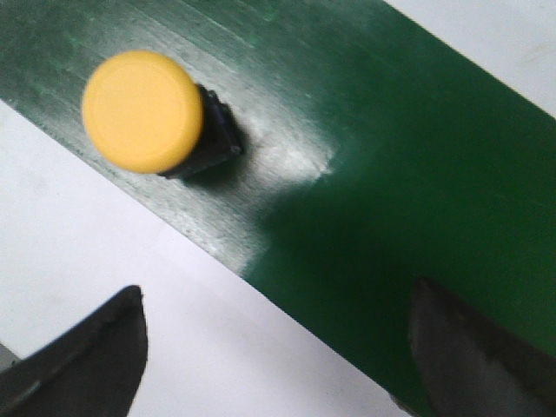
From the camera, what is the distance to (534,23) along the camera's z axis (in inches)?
10.25

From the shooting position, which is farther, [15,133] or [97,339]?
[15,133]

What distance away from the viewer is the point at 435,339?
99mm

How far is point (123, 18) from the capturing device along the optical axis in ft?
0.696

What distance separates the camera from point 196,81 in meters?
0.210

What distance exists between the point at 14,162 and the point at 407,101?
10.05 inches

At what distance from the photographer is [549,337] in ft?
0.655

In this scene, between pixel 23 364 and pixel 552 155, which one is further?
pixel 552 155

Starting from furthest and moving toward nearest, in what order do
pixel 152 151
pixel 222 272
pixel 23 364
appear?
pixel 222 272, pixel 152 151, pixel 23 364

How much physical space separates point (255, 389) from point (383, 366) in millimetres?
108

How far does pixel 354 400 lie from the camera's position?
27.6 centimetres

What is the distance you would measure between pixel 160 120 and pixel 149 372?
0.213 m

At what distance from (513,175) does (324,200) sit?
0.287 feet

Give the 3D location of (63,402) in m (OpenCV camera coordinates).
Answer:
(-0.036, 0.034, 0.073)

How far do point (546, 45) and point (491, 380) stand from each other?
25.4cm

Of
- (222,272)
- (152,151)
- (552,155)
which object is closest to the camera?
(152,151)

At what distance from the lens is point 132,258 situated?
28.6 cm

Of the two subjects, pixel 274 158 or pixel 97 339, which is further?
pixel 274 158

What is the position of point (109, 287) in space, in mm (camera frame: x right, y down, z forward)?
(-111, 60, 287)

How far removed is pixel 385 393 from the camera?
0.903ft

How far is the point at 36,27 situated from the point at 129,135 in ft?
0.431

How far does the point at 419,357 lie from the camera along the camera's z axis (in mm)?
109

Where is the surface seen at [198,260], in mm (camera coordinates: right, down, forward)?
(-51, 41, 283)
